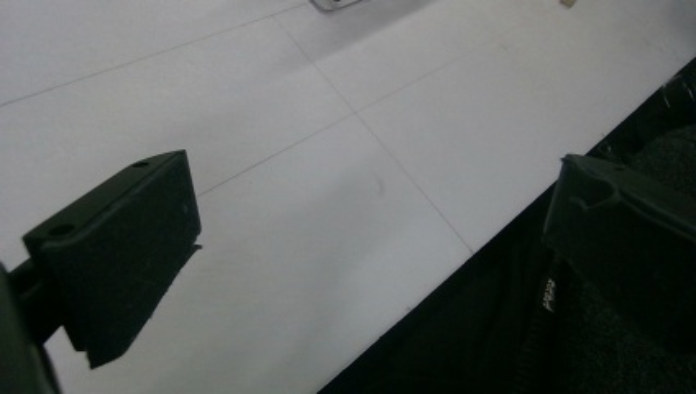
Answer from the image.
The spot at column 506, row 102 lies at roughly 250 mm from the camera.
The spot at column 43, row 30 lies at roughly 197 mm from the camera.
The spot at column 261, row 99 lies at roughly 208 mm from the camera.
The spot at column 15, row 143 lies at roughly 168 mm from the camera.
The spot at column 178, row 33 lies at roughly 216 mm from the camera.
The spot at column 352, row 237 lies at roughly 185 mm from the camera.
